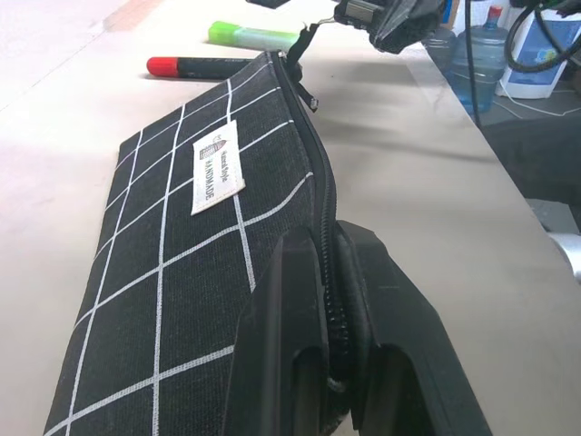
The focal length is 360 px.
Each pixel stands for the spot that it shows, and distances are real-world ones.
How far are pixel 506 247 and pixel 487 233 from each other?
0.011 meters

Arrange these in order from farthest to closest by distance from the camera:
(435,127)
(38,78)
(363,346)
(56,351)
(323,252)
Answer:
(38,78), (435,127), (56,351), (323,252), (363,346)

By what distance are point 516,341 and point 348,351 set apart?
4.56 inches

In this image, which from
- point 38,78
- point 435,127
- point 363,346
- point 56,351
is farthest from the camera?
point 38,78

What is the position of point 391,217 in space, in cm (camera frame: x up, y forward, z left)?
(0.0, 19.3, -5.4)

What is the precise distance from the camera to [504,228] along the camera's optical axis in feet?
0.613

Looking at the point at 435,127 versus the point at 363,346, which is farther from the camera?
the point at 435,127

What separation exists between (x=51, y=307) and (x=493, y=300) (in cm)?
19.9

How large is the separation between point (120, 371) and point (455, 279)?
14.2 cm

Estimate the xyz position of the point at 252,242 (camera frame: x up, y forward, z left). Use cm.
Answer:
(-0.8, 11.6, 1.2)

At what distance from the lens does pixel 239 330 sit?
2.42 inches

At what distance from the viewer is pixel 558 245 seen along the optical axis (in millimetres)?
178

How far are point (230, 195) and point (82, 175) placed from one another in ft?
0.491

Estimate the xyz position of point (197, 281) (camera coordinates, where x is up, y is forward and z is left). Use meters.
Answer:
(-0.021, 0.119, 0.031)

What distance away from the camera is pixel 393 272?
69 mm

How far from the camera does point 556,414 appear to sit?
12.3 centimetres

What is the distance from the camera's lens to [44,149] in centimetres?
25.6

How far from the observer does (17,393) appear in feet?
0.445

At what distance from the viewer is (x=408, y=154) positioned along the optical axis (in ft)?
0.770

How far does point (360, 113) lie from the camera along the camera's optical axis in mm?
277

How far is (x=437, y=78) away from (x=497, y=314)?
24.4 cm

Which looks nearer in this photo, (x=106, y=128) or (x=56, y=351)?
(x=56, y=351)

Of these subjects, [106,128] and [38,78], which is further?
[38,78]
